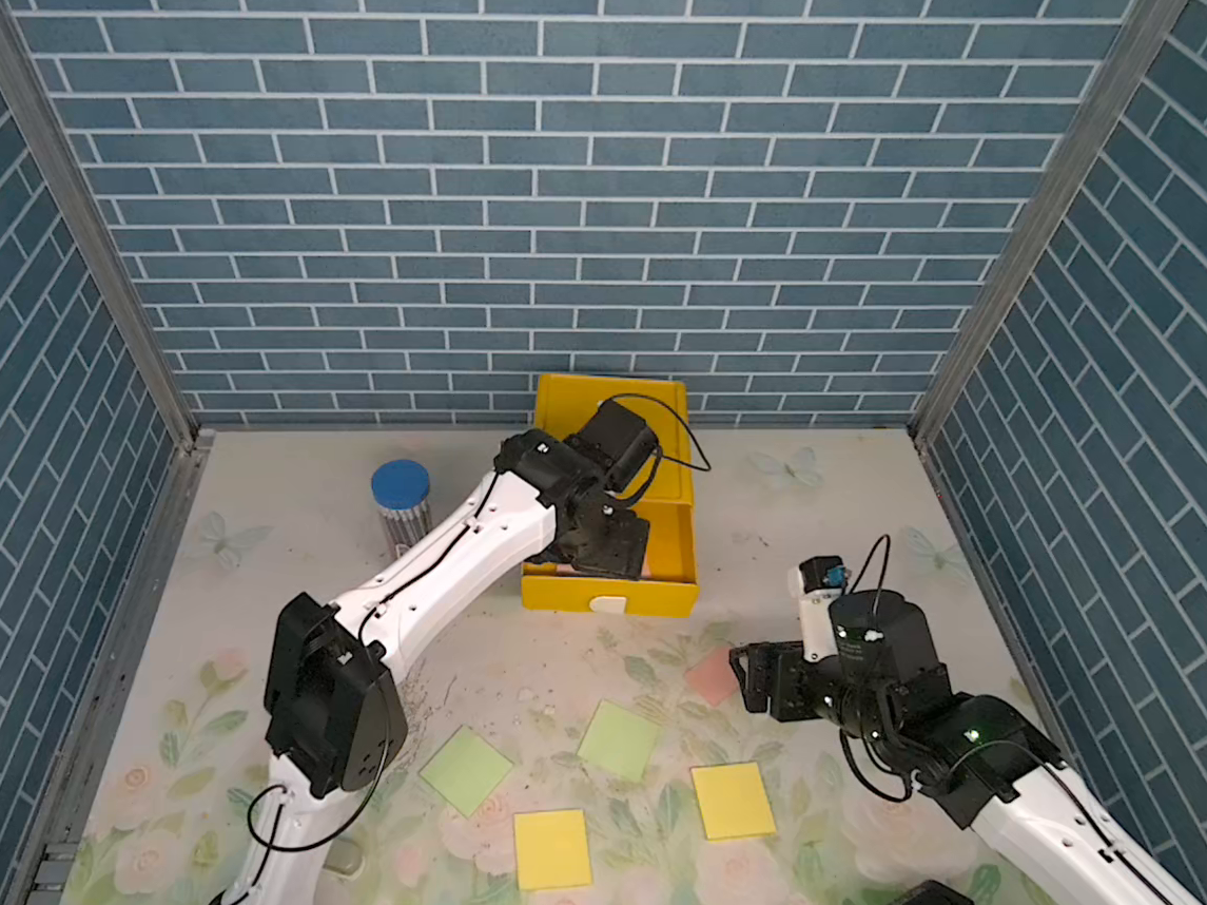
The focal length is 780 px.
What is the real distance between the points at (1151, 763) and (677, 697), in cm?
49.9
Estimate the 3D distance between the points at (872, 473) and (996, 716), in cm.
70.5
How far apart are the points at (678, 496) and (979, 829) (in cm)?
43.1
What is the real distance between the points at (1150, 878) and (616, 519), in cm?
47.4
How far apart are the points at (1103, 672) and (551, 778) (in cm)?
65.0
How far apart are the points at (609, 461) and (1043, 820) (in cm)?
39.2
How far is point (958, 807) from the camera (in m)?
0.54
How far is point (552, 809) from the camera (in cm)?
86.1
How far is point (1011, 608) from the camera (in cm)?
107.9
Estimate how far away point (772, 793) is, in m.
0.87
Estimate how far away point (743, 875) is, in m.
0.82
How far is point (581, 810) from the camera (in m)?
0.86
